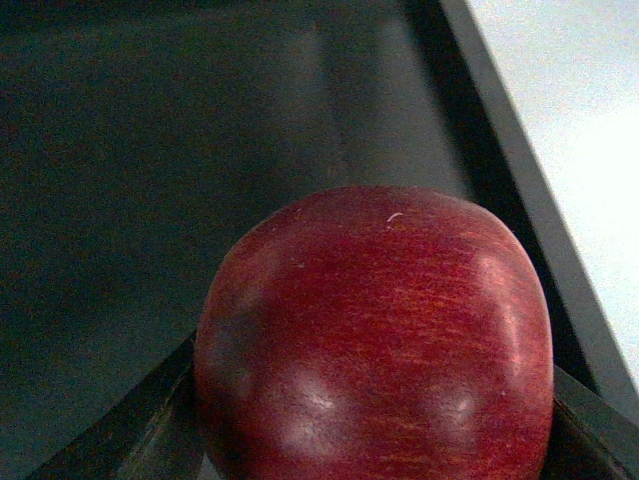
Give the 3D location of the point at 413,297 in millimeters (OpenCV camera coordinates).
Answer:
(15, 8, 62)

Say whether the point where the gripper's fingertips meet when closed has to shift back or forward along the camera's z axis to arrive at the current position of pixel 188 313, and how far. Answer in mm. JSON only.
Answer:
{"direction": "forward", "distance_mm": 256}

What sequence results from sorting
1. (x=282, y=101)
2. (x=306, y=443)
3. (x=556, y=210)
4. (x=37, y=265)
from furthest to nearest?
(x=282, y=101) > (x=37, y=265) > (x=556, y=210) > (x=306, y=443)

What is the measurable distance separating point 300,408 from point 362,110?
0.408 meters

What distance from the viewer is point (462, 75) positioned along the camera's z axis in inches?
15.18

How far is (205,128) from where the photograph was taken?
1.387 feet

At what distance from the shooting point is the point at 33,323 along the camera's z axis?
355 millimetres

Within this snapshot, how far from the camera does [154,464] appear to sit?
0.064 metres

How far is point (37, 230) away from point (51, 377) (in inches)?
5.64

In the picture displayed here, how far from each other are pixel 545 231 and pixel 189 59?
41.2cm

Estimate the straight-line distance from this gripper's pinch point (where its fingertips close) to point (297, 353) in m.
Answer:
0.041

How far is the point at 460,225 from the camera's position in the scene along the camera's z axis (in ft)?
0.225

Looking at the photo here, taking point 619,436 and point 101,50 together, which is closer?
point 619,436

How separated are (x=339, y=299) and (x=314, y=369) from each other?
1.1 cm

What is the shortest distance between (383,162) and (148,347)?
0.930ft

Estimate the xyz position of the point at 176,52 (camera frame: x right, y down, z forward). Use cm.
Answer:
(-16.6, -22.3, 45.8)

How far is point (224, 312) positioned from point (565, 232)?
0.334 meters

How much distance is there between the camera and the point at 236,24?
472mm

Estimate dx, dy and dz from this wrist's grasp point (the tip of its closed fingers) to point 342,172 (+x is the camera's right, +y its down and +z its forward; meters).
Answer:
(0.016, -0.096, 0.303)

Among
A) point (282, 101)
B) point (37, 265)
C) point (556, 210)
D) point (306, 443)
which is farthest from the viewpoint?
point (282, 101)

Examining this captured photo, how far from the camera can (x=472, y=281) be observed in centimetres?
6.4

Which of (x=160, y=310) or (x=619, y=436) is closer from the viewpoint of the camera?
(x=619, y=436)

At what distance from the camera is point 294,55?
0.455 metres

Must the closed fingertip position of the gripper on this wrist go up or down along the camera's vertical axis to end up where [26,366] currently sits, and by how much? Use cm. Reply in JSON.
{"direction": "down", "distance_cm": 8.3}

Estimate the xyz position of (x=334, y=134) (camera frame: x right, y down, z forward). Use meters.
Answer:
(0.016, -0.116, 0.419)

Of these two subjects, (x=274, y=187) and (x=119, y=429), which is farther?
(x=274, y=187)

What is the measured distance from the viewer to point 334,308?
0.062m
